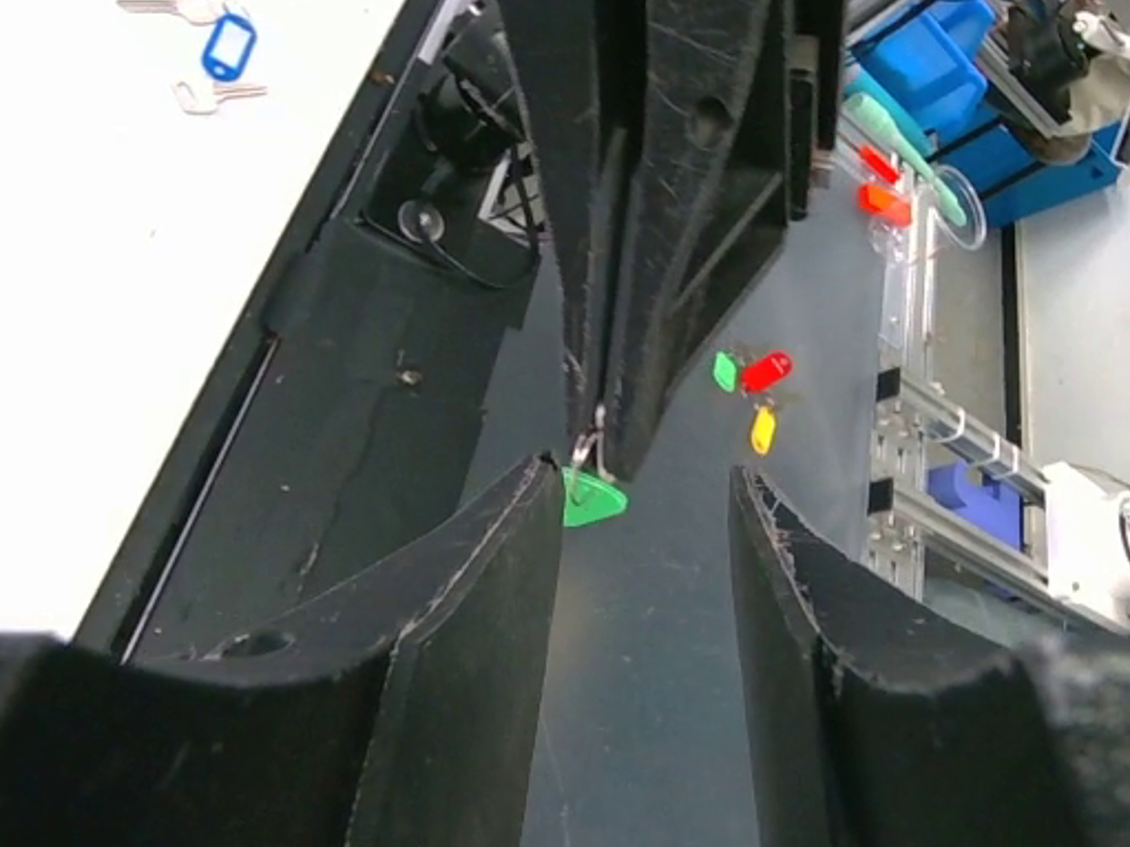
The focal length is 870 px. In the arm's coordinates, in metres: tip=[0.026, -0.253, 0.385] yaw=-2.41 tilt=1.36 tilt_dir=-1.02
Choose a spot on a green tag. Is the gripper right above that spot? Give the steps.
Green tag: pixel (593, 500)
Where the gripper would land: (166, 647)
Offset right in the picture ≈ 0.019 m
Offset up in the picture ≈ 0.008 m
Picture right, in the arm's axes = (cos(yaw), sin(yaw)) = (cos(-2.41), sin(-2.41)) = (-0.744, -0.668)
Picture up, in the arm's axes = (-sin(yaw), cos(yaw)) = (0.668, -0.744)
Move = offset right * picture right + offset up * picture up = 0.019 * (-0.744, -0.668) + 0.008 * (0.668, -0.744) = (-0.009, -0.019) m
Target = tip + move = (0.026, -0.253) + (-0.009, -0.019) = (0.017, -0.272) m
Length of the move = sqrt((-0.009)^2 + (-0.019)^2) = 0.021 m
Lined up (within 0.02 m)? 0.021 >= 0.02, so no
